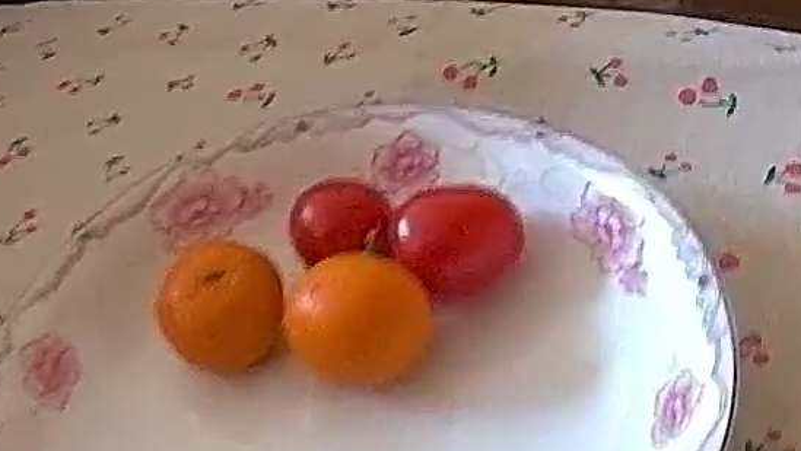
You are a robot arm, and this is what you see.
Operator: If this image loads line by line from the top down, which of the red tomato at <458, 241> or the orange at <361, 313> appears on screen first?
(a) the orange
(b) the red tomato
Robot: (b)
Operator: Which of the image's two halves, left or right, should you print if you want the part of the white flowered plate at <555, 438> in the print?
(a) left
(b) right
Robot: (b)
